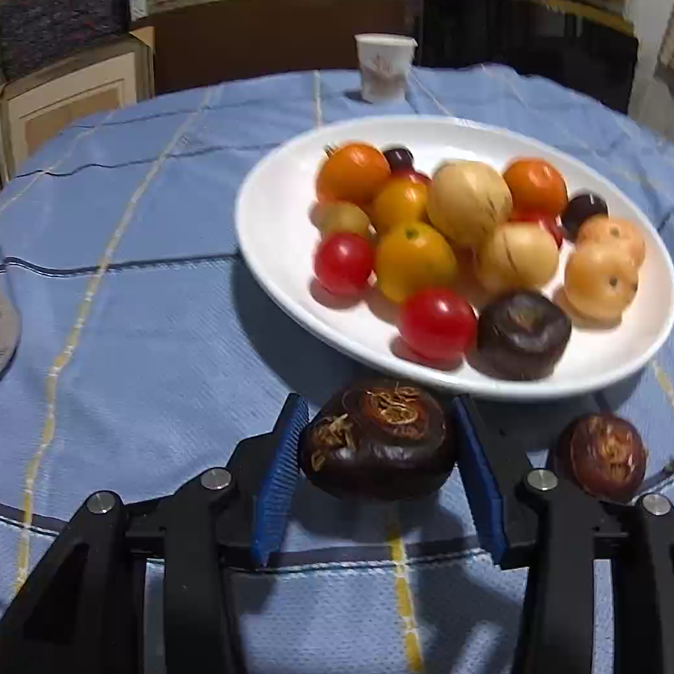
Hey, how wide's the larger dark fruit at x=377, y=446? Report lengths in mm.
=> Around 43 millimeters
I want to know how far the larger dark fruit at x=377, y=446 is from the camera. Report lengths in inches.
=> Around 3.9 inches
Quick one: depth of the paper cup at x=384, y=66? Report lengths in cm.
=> Around 40.2 centimeters
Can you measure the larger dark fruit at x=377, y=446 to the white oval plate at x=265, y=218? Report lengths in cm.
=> Around 14.3 centimeters
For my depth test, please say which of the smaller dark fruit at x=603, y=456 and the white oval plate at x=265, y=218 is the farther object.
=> The white oval plate
